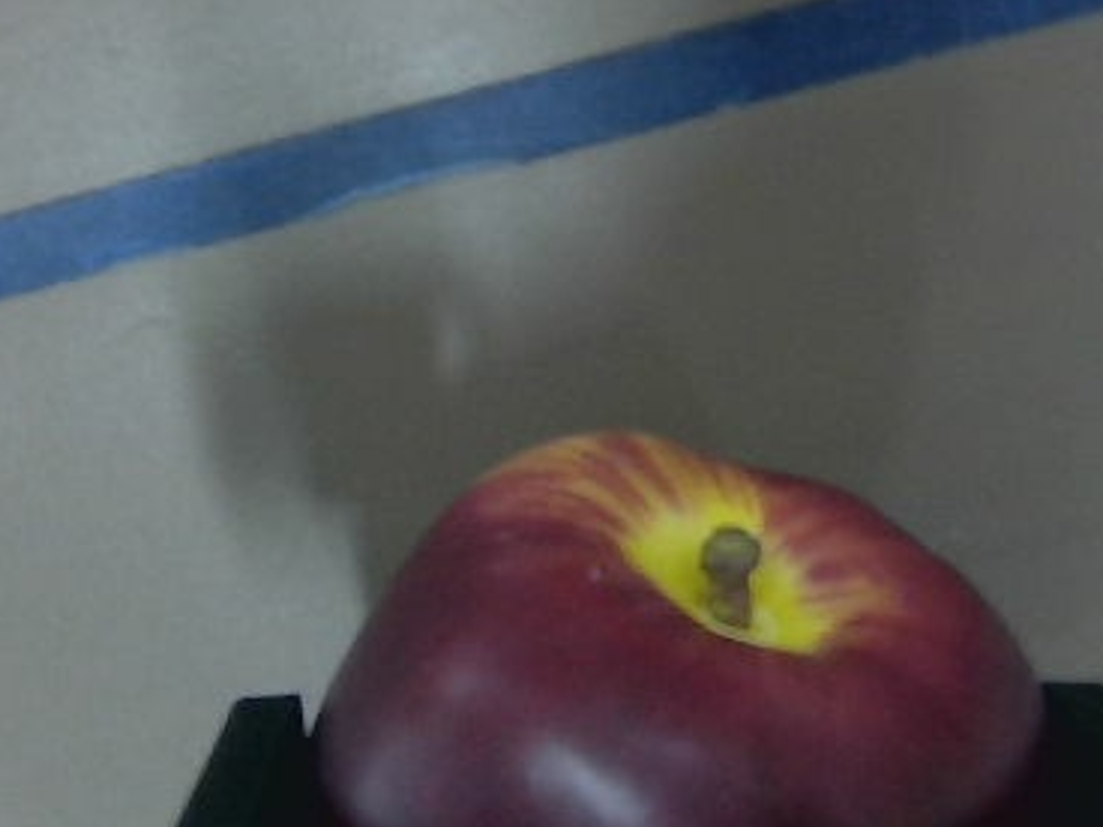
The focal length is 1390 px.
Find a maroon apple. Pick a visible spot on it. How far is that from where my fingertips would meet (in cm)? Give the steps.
Where the fingertips would meet: at (664, 737), depth ≈ 16.0 cm
Maroon apple: at (663, 699), depth ≈ 11.8 cm
Forward = object depth - fingertip depth = 11.8 - 16.0 = -4.2 cm
Right of the fingertips ≈ -0.3 cm
Down from the fingertips ≈ -1.8 cm
Total distance = √(forward² + right² + down²) = √((-4.2)² + (-0.3)² + (-1.8)²) = 4.6 cm
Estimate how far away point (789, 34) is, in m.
0.161
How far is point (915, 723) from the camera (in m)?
0.124
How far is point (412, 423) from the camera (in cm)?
17.3
